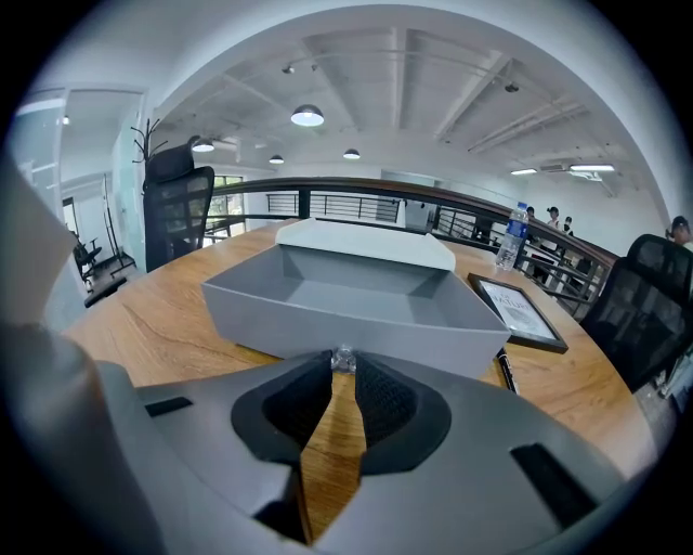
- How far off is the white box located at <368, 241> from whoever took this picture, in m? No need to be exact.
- Roughly 0.22 m.
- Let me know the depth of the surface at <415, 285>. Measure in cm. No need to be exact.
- Somewhere near 21 cm.
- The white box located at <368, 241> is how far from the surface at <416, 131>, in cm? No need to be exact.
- The distance is about 633 cm.
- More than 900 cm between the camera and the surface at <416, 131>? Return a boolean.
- false
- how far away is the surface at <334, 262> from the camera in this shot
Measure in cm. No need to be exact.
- Roughly 21 cm from the viewpoint.
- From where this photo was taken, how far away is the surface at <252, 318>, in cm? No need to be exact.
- Around 12 cm.
